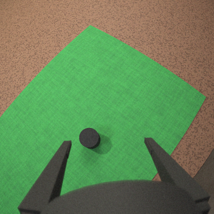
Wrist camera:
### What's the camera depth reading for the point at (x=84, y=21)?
about 46.4 cm

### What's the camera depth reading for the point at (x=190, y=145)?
about 32.5 cm

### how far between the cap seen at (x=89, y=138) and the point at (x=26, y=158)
about 16.1 cm

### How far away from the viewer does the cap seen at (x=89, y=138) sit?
about 31.7 cm

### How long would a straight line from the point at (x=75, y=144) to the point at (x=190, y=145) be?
about 24.2 cm

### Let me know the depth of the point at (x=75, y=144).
about 34.5 cm

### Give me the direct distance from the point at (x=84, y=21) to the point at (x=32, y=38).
about 16.8 cm

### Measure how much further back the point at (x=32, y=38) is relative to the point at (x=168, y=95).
about 9.8 cm

